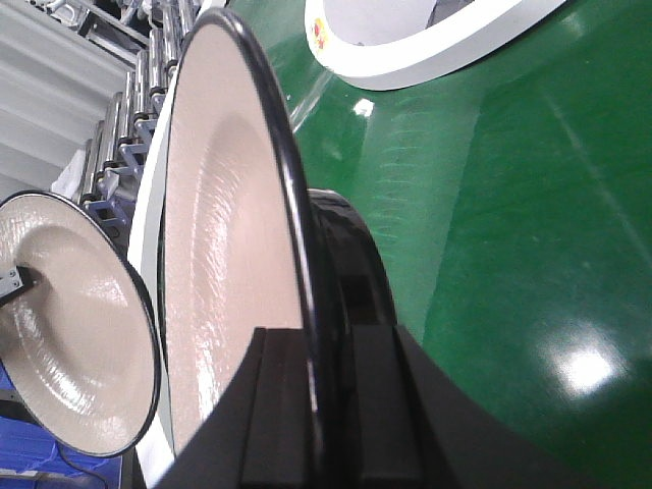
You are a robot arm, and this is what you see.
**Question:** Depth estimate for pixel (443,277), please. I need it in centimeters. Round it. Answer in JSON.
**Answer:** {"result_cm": 42}

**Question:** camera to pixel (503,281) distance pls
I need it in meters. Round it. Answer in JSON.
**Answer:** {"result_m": 0.38}

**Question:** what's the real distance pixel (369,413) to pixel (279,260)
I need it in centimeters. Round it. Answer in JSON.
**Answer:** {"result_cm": 11}

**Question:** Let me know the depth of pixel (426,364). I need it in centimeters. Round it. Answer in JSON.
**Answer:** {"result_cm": 9}

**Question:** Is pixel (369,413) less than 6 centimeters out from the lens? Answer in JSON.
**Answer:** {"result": false}

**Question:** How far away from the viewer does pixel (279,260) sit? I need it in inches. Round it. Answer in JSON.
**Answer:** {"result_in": 7}

